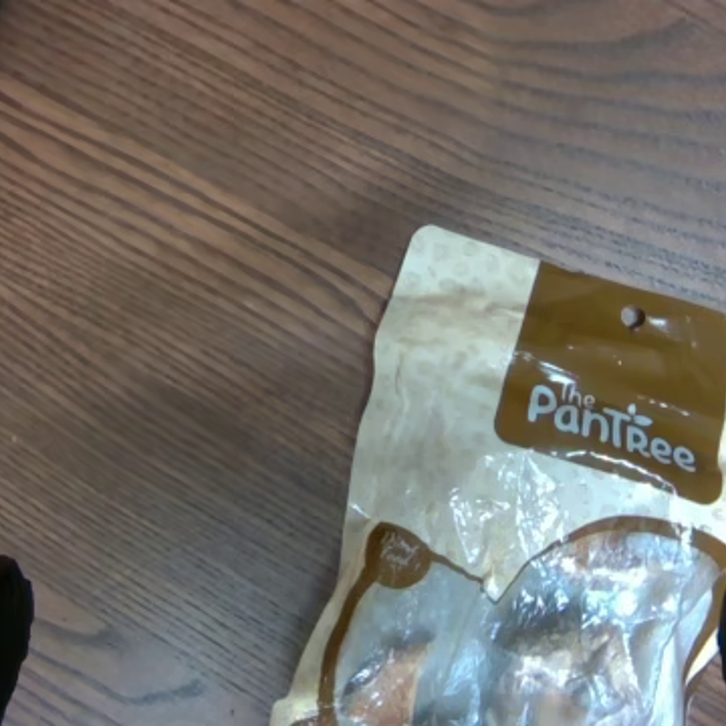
Measured sideways from the fingers, the position of the tan snack bag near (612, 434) is 8 cm to the right.
The camera's distance to the tan snack bag comes out to 20 cm.
